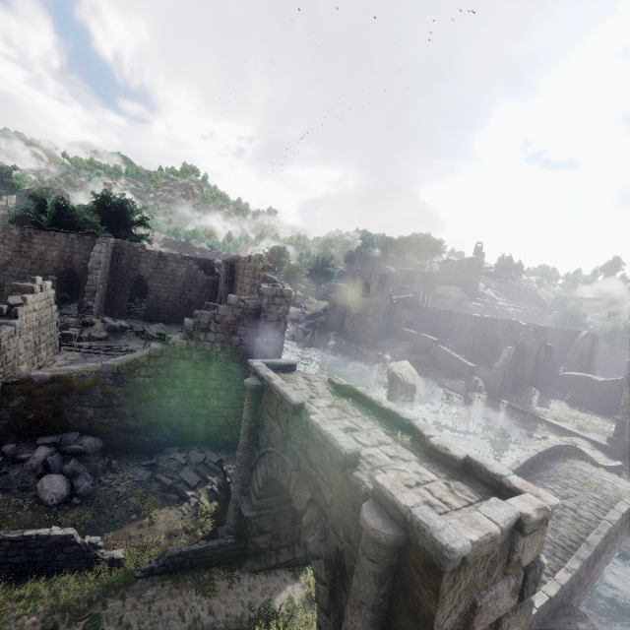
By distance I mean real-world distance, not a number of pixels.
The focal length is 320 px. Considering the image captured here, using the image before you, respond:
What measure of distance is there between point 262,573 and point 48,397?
951 cm

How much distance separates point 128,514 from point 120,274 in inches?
950

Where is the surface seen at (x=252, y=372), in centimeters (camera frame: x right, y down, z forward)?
(-194, 178, 976)

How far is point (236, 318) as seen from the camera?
44.3 feet

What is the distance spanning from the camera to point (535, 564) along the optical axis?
186 inches

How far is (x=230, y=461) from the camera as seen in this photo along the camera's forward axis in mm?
13125

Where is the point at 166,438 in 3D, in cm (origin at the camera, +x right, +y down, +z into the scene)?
(-615, 513, 1309)

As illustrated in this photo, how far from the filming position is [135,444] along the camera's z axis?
12602 millimetres

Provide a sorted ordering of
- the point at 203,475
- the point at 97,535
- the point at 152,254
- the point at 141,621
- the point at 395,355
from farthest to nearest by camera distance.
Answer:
the point at 395,355 > the point at 152,254 > the point at 203,475 > the point at 97,535 > the point at 141,621

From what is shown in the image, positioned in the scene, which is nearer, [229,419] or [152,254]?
[229,419]

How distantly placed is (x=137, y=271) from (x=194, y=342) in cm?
2017

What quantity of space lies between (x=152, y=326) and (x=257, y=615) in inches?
827

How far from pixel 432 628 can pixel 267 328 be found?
11.1m

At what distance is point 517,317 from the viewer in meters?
77.1

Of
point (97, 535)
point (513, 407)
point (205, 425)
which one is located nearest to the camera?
point (97, 535)

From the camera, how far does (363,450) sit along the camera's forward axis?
6.08 meters

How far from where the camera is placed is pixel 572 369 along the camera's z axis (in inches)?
1639

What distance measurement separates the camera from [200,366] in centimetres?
1329

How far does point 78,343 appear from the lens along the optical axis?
18906 millimetres

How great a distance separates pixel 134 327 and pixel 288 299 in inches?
741

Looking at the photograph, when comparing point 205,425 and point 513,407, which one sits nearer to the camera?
point 205,425

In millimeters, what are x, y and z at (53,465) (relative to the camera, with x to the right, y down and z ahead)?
(-8491, 4877, 10234)
